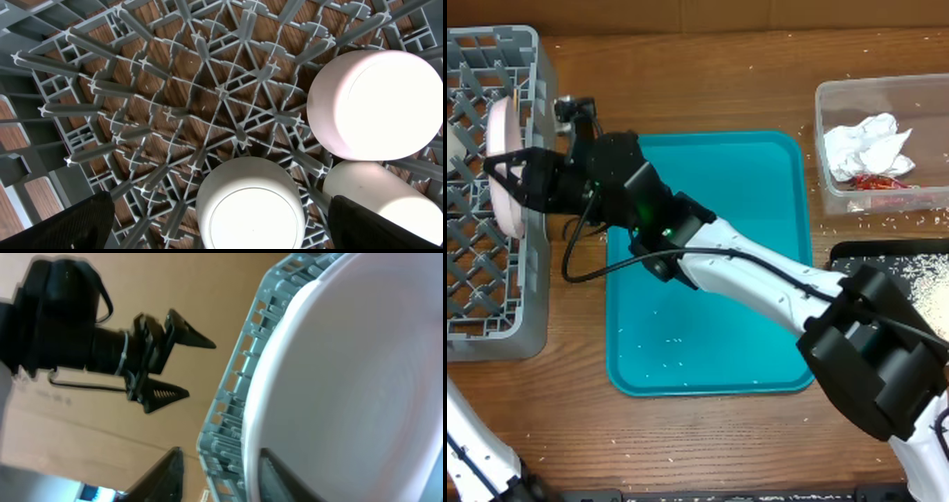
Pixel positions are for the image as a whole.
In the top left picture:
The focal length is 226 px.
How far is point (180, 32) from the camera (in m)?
0.266
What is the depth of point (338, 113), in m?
0.200
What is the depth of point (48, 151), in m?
0.257
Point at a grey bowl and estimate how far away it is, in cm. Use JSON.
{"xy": [250, 207], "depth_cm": 20.3}
